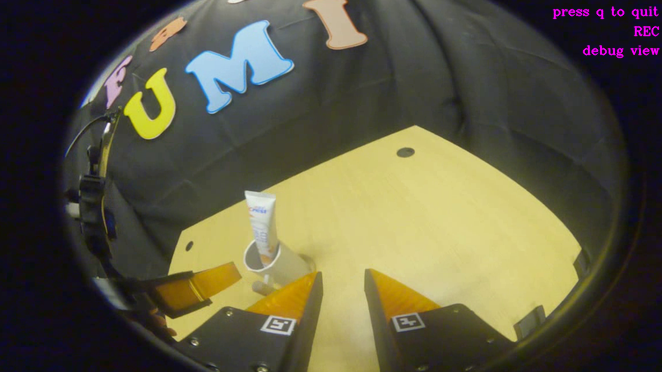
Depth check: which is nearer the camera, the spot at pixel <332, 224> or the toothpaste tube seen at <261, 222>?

The toothpaste tube seen at <261, 222>

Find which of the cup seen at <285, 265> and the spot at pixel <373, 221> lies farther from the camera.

The spot at pixel <373, 221>

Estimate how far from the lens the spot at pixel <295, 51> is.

43.1 centimetres

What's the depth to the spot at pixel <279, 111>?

54.9 centimetres

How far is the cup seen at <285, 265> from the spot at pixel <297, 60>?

61.9 centimetres

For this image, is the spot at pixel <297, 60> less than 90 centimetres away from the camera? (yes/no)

Yes

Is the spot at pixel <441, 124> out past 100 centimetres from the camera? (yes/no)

No

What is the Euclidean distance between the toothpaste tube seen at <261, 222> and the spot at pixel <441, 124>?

73.8 centimetres

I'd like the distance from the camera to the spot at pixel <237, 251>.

43.6 centimetres

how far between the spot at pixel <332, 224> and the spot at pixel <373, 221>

9.3 centimetres

